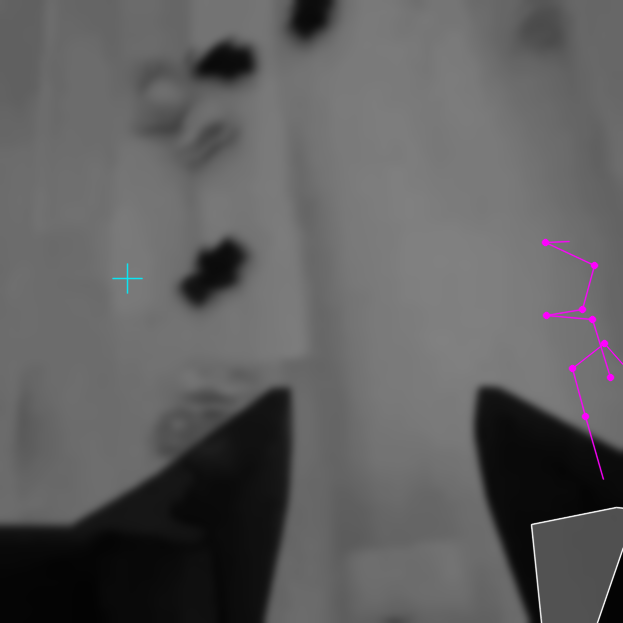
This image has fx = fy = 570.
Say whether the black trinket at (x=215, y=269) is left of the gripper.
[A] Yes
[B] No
[A] Yes
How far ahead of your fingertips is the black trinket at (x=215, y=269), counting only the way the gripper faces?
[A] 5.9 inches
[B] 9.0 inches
[A] 5.9 inches
